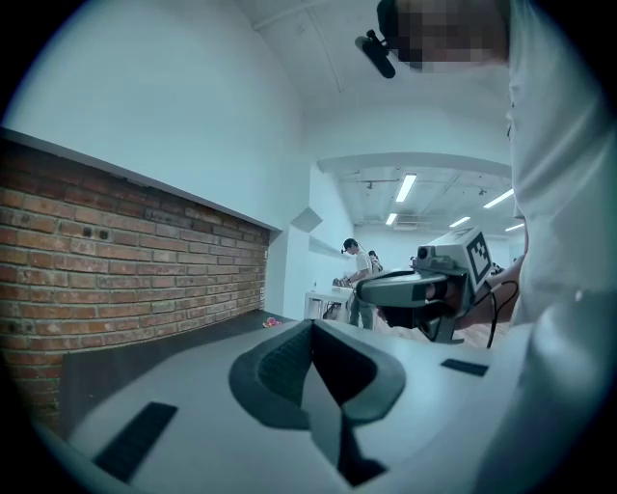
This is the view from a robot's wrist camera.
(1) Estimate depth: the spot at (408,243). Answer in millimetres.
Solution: About 4663mm from the camera.
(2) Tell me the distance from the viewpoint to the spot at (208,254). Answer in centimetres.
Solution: 72.5cm from the camera.
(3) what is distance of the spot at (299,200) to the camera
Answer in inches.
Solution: Maybe 45.4in.
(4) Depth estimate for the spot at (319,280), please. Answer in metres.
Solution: Somewhere near 2.565m.
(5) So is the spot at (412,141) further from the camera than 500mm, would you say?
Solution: yep
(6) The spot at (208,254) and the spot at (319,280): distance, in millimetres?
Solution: It's about 2063mm.
